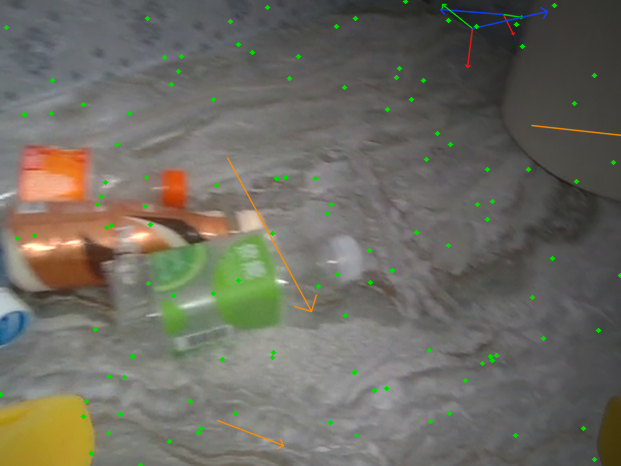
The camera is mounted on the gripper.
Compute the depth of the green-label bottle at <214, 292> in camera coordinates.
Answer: 0.306 metres.
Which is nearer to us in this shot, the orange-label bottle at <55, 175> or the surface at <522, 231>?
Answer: The orange-label bottle at <55, 175>.
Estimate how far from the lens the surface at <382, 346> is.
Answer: 0.354 metres.
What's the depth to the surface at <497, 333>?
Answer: 0.367 metres.
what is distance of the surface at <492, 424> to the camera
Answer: 0.323 metres.
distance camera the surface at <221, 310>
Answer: 0.305 metres.
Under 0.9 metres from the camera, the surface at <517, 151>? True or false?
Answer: True.
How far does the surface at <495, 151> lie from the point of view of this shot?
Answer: 0.504 metres.
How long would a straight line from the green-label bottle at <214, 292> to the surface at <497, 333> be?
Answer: 0.207 metres.
